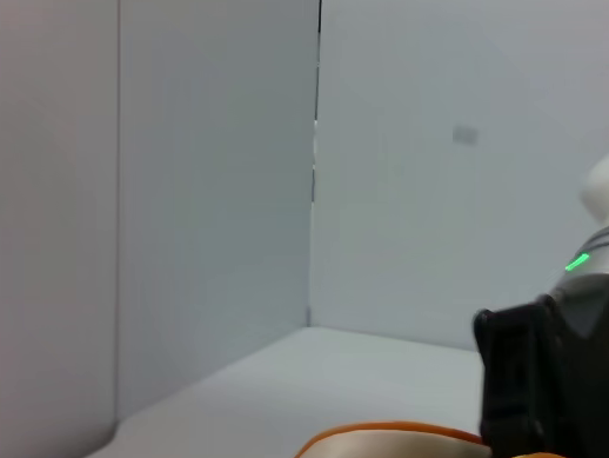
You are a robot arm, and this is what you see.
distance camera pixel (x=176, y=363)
about 698 millimetres
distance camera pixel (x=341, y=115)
about 961 millimetres
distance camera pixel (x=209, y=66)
about 713 millimetres
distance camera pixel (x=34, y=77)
about 500 millimetres
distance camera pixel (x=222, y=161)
about 752 millimetres
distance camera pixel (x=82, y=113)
about 547 millimetres
